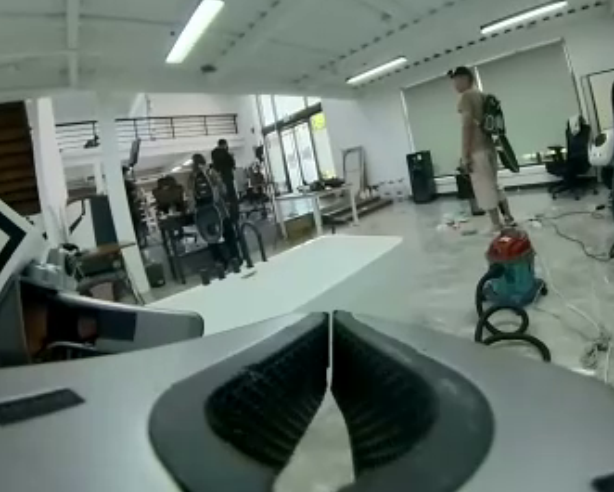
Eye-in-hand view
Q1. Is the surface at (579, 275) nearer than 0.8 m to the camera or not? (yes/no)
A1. No

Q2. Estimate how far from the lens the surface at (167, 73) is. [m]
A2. It's about 3.43 m away.

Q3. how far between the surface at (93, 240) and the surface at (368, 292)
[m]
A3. They're about 4.10 m apart.

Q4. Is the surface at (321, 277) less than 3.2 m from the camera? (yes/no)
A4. Yes

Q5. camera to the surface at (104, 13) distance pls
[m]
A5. The depth is 1.85 m.

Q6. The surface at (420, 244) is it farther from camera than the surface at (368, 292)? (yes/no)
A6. Yes

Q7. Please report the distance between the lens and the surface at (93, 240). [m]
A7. Maybe 3.72 m.

